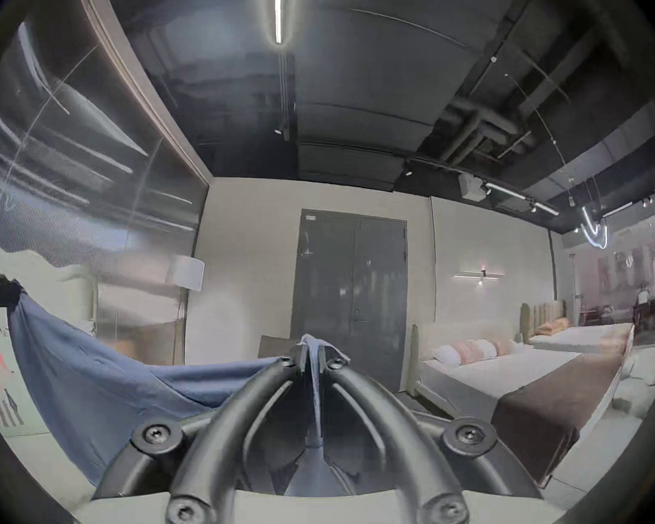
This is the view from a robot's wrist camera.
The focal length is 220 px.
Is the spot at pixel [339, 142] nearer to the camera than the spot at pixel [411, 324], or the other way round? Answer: spot at pixel [339, 142]
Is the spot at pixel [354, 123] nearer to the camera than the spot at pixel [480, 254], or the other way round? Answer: spot at pixel [354, 123]
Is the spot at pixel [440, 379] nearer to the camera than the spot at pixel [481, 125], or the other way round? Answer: spot at pixel [440, 379]
